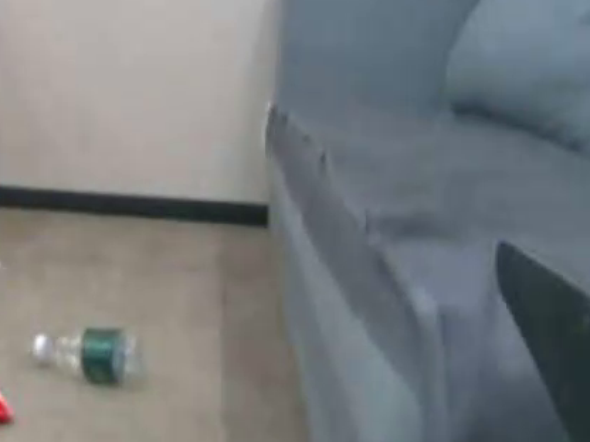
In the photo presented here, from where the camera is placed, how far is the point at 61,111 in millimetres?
1864

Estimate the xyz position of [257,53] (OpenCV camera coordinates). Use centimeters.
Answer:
(-10.8, -34.2, 190.8)

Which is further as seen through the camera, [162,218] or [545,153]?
[162,218]

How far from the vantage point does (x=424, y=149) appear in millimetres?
1022

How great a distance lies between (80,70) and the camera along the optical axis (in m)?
1.854

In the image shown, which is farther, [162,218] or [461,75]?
[162,218]

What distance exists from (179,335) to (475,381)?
922mm

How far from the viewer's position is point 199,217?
1963mm

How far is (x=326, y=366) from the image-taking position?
72.8cm

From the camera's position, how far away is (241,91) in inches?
75.55

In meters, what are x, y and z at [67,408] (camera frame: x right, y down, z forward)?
(-0.336, 0.210, 0.995)

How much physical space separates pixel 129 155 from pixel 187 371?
86.6 centimetres

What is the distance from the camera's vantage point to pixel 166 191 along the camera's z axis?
1939mm

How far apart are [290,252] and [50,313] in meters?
0.509

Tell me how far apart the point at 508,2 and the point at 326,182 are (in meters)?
0.816

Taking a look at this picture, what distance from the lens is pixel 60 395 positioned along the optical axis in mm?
1025

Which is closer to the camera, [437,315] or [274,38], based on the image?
[437,315]

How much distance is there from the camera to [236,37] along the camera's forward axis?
74.54 inches

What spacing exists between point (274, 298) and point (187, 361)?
341 millimetres

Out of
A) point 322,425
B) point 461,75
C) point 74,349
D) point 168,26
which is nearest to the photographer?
point 322,425

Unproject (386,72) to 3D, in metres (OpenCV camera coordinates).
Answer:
(0.212, -0.270, 1.756)

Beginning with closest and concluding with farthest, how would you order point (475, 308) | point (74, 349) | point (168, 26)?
point (475, 308) < point (74, 349) < point (168, 26)

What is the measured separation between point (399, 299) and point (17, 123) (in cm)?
159.5
